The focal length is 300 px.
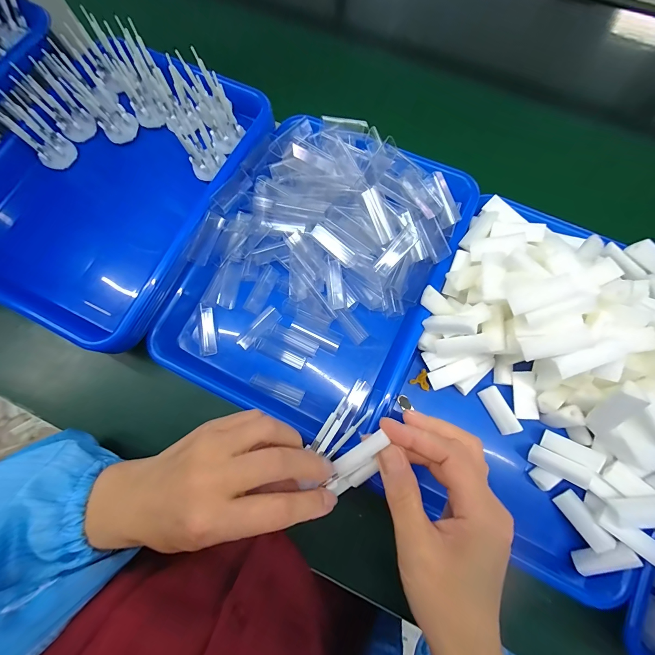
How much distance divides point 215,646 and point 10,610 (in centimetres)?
10.8

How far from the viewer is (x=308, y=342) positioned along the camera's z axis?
0.33 meters

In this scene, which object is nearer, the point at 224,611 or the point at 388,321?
the point at 224,611

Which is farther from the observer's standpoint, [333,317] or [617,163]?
[617,163]

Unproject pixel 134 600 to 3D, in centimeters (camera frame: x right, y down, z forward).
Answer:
(-11.4, 16.1, 18.0)

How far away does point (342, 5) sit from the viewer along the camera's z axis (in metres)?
0.99

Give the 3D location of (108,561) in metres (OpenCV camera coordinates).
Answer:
(-0.143, 0.153, 0.199)

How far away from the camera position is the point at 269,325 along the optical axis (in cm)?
33.0

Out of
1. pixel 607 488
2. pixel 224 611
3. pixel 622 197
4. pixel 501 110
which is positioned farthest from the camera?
pixel 501 110

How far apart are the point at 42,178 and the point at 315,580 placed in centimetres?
52.8

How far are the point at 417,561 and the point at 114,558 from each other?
196 mm

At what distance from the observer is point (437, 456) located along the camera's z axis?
0.19 meters

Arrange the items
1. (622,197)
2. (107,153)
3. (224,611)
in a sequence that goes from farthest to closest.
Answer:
(622,197) → (107,153) → (224,611)

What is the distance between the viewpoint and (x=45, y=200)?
14.79 inches

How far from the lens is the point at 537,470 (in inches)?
11.37

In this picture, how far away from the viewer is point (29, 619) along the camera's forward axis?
0.497 ft

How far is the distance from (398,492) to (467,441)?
0.217ft

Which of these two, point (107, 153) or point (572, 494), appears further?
point (107, 153)

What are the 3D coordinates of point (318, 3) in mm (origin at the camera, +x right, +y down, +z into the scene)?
(-30, -1046, 985)

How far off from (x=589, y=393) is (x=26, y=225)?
627 mm

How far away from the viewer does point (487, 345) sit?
0.918 ft

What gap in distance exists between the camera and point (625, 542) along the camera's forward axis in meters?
0.25
